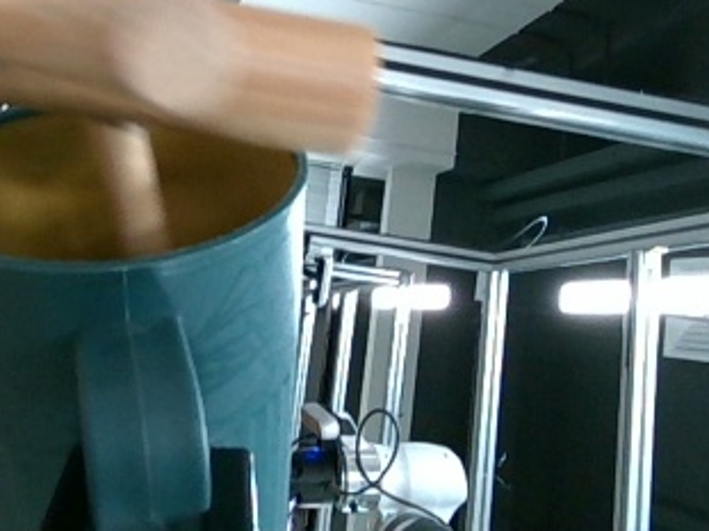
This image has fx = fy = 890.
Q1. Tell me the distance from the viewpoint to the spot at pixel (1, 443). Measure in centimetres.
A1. 15.3 cm.

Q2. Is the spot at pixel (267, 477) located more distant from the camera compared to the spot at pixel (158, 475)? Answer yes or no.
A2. Yes.

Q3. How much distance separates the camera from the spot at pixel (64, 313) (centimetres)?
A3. 13.8 cm.

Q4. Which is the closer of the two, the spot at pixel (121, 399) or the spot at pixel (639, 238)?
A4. The spot at pixel (121, 399).

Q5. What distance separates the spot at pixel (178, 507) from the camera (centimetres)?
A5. 13.0 cm.

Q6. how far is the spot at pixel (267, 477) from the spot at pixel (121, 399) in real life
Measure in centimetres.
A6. 5.3 cm.

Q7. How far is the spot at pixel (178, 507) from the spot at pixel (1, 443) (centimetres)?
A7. 4.4 cm.

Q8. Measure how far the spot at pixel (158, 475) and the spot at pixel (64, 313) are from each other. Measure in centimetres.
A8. 3.0 cm.

